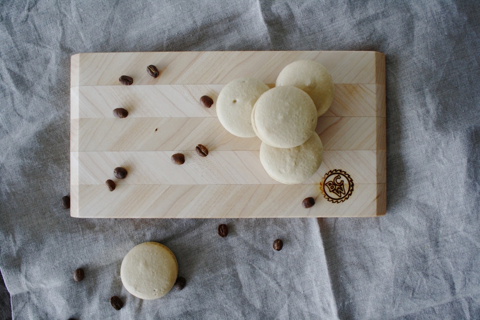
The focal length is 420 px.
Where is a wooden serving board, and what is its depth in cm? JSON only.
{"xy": [228, 154], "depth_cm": 34.5}
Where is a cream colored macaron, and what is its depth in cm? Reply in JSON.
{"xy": [284, 117], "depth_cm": 29.9}
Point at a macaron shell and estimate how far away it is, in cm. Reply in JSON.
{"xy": [293, 160], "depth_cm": 31.6}
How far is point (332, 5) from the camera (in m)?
0.366
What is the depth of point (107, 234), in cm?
37.1
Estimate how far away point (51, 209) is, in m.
0.372
